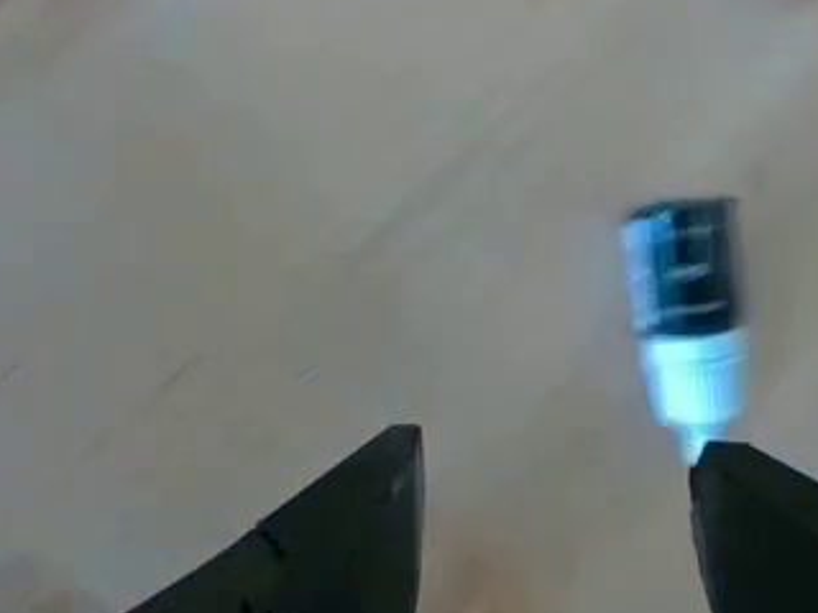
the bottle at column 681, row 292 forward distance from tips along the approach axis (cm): 4.2
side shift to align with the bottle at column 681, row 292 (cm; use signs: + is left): -2.3
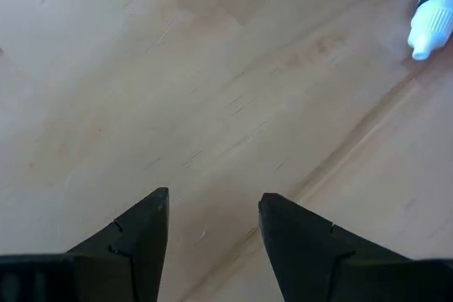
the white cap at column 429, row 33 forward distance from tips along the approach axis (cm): 3.7
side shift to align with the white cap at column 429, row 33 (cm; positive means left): -9.7
